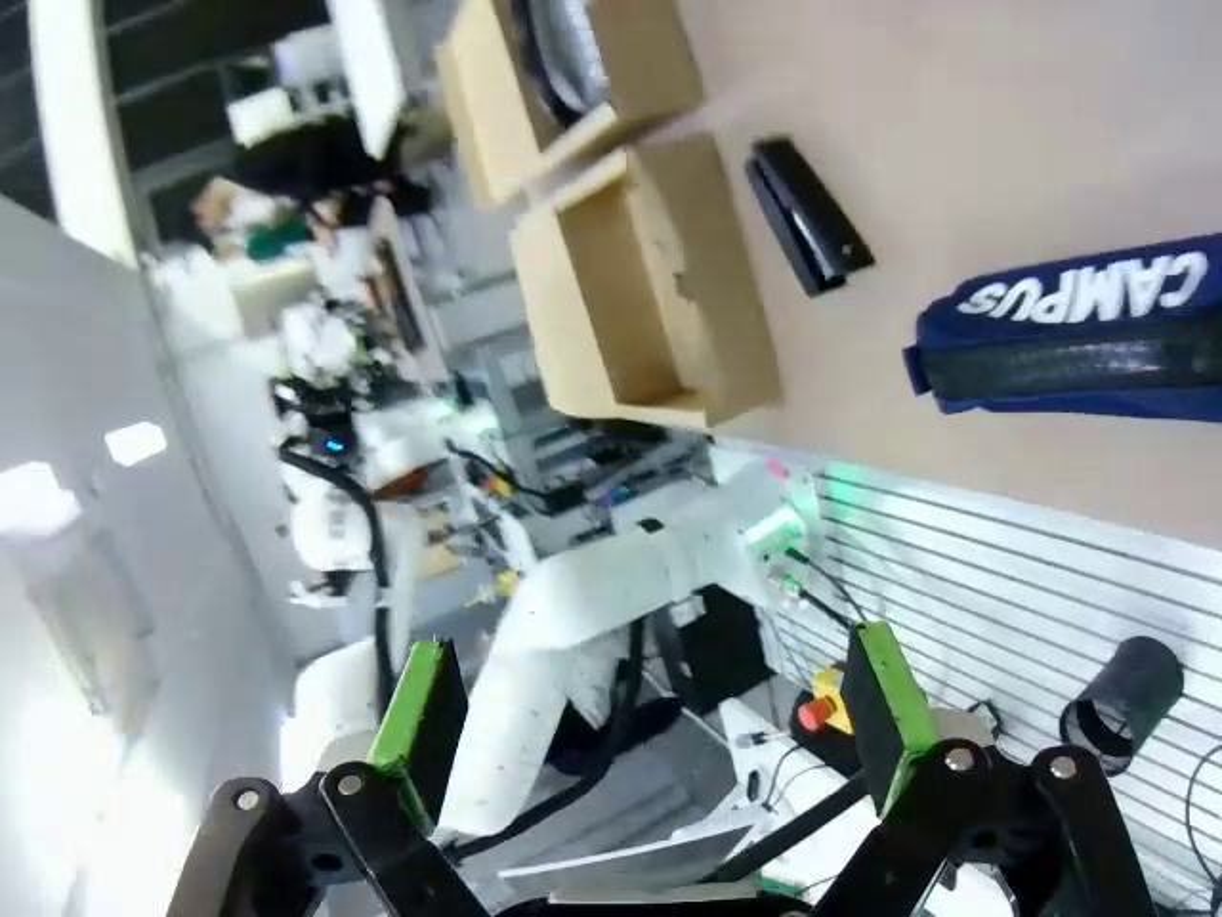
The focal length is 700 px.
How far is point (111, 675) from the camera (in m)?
2.275
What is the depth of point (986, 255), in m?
0.361
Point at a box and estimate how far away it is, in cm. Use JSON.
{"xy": [646, 319], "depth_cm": 74.3}
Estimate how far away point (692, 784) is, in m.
3.312
